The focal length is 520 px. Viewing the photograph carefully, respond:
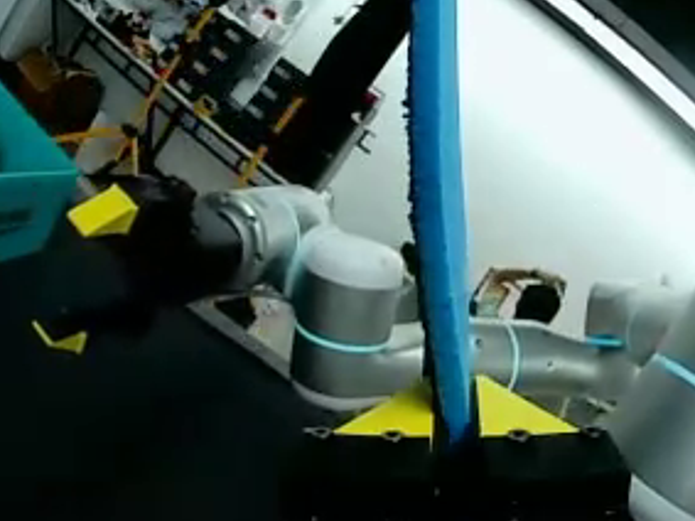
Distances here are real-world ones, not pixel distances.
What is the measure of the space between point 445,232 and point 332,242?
1.417ft

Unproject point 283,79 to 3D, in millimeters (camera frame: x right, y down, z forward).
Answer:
(-375, -963, 2710)

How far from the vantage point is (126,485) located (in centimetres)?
52.2

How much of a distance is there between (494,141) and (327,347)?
2821mm

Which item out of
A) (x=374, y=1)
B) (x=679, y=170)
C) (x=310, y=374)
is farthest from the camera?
(x=679, y=170)

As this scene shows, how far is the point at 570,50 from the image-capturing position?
114.85 inches

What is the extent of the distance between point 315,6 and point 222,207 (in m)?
2.984

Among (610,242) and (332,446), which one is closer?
(332,446)

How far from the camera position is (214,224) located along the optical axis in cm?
42.9

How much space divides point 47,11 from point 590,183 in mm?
3804

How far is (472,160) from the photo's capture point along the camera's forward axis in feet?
10.075

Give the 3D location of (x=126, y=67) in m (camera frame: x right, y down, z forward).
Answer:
(-1.617, -1.255, 3.253)

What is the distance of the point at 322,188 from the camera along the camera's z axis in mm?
2951

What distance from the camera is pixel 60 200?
0.724 metres

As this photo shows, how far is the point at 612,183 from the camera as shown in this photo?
3007 mm

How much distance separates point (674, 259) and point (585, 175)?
89.3 centimetres

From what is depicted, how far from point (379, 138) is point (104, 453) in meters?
2.778

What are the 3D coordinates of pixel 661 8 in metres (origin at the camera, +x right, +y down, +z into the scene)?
(1.836, -1.485, 2.409)

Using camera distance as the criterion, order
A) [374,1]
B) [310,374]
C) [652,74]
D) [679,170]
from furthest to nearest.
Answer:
1. [679,170]
2. [652,74]
3. [374,1]
4. [310,374]

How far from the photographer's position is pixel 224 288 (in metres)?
0.456

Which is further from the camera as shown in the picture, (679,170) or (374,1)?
(679,170)

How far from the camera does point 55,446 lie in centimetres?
49.4

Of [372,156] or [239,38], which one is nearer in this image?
[239,38]
